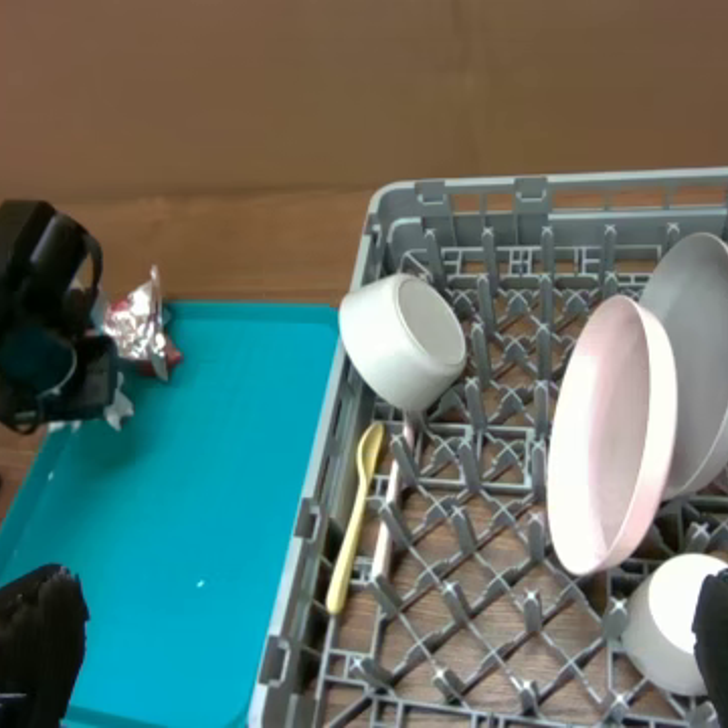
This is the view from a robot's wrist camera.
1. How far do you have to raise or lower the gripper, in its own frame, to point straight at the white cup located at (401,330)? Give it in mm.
Down by 116 millimeters.
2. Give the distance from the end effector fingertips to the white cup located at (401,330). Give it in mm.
Approximately 410 millimeters.
